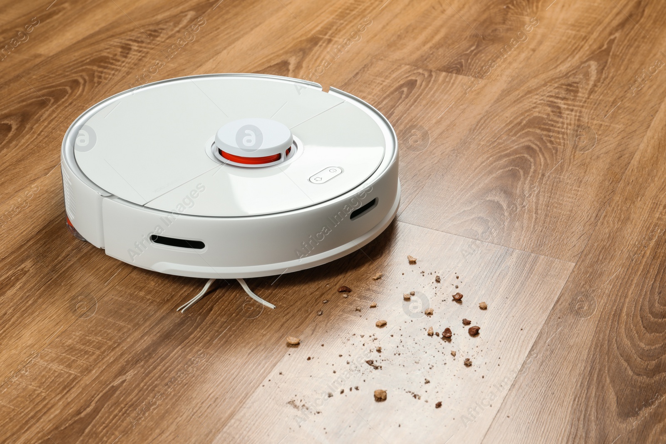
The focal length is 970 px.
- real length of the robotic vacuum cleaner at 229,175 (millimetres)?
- 344 mm
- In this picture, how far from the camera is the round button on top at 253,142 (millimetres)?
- 1008 mm
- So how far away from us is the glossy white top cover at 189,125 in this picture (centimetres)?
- 106.1 cm
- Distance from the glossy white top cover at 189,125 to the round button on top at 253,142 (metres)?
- 0.094 m
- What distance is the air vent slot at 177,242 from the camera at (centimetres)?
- 96.9 cm
